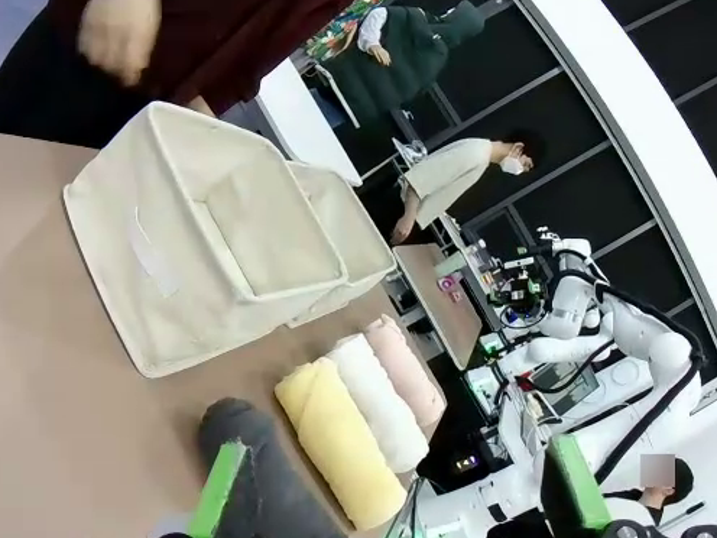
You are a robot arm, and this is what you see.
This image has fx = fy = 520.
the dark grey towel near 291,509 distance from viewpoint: 17.1 in
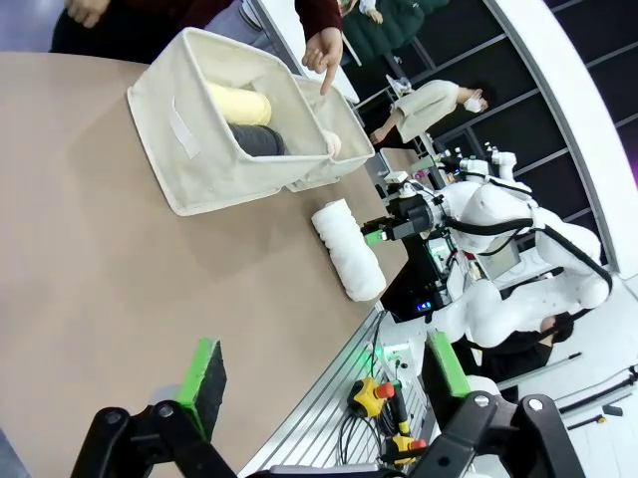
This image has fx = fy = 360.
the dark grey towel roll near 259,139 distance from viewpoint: 22.1 in
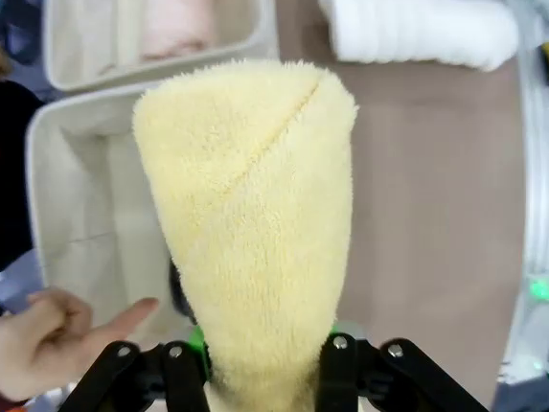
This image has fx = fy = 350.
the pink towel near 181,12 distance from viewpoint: 11.8 in
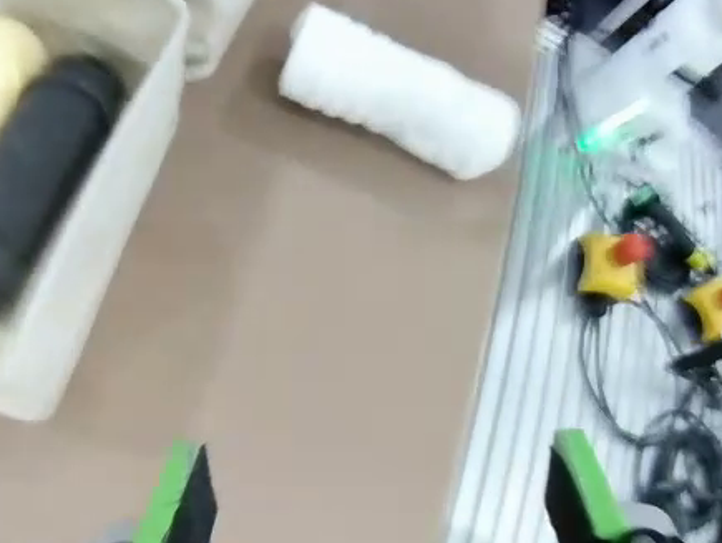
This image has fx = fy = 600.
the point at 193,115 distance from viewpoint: 19.4 in
